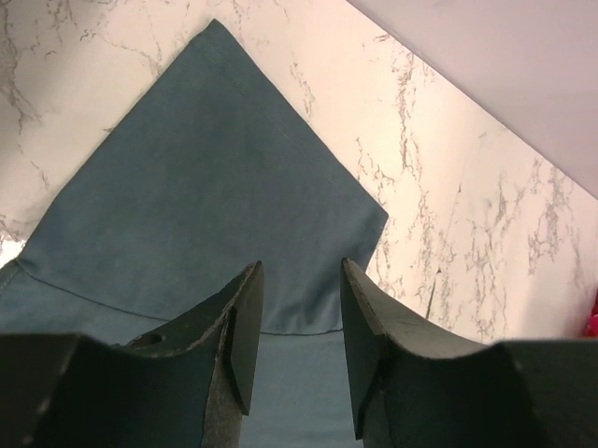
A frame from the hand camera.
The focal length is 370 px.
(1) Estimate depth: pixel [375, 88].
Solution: The camera is 307 mm from pixel [375, 88].
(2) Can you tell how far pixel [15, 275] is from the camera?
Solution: The camera is 197 mm from pixel [15, 275].
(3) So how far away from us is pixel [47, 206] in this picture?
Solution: It's about 203 mm away.
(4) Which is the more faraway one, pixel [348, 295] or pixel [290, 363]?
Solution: Looks like pixel [290, 363].
